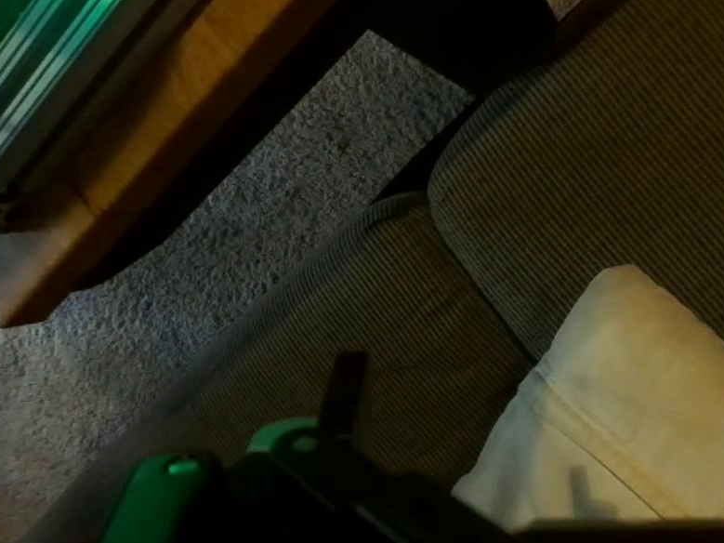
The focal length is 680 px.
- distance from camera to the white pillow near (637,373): 0.387 meters
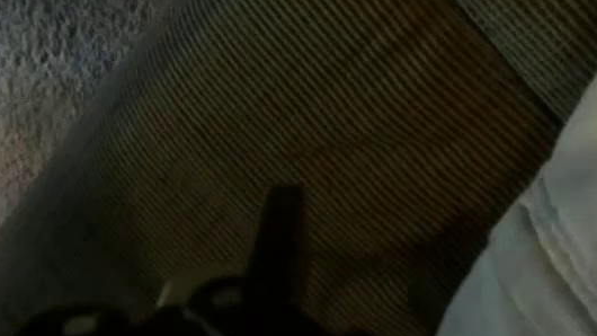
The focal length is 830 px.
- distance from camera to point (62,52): 1.212 meters
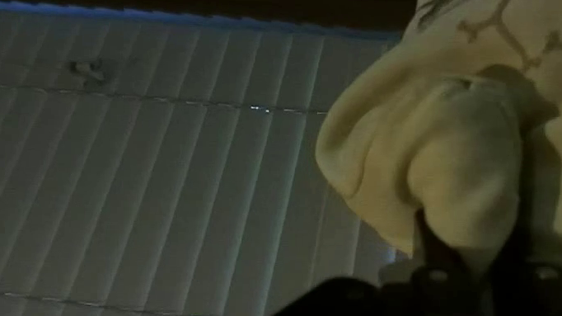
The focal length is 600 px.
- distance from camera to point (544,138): 0.144 meters
